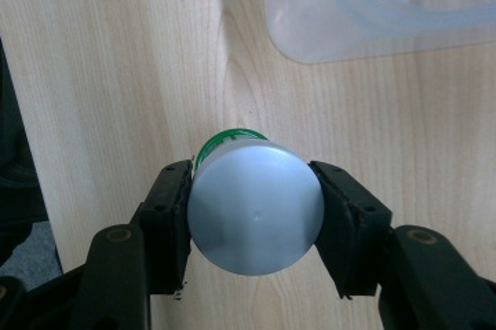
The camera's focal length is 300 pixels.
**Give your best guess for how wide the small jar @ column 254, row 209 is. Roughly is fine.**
I'd estimate 4 cm.

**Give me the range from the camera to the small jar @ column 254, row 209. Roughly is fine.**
Looks like 9 cm.

